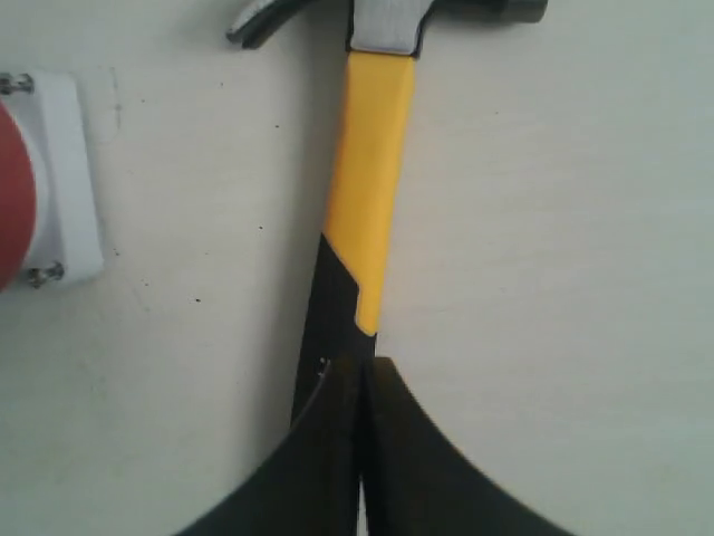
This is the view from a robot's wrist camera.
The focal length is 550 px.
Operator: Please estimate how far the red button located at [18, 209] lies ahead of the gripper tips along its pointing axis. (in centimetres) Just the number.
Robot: 9.6
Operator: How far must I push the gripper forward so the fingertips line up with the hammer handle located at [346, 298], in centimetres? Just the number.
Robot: 9.0
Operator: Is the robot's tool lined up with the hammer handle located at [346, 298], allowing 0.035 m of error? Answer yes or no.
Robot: yes
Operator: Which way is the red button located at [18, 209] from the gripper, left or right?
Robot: left
